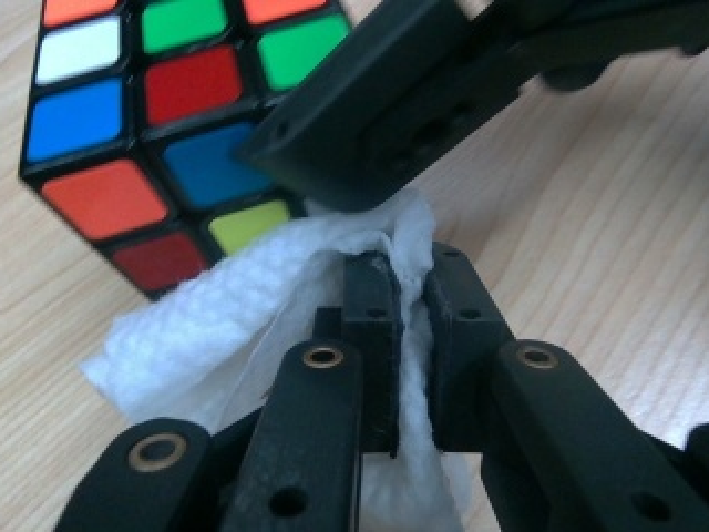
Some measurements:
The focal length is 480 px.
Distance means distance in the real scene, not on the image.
How far apart, point to point, are point column 16, row 120 and point column 572, row 154? -> about 21.8 cm
Which is the far one, point column 455, row 278 or point column 317, row 422? -> point column 455, row 278
Along the viewing direction, how far away is point column 16, row 120? -> about 19.8 cm
So how far away from us is the folded white wet wipe at column 220, row 322 in this picture? -> about 8.1 cm
Which is farther out, point column 362, row 109 or point column 679, row 114? -> point column 679, row 114
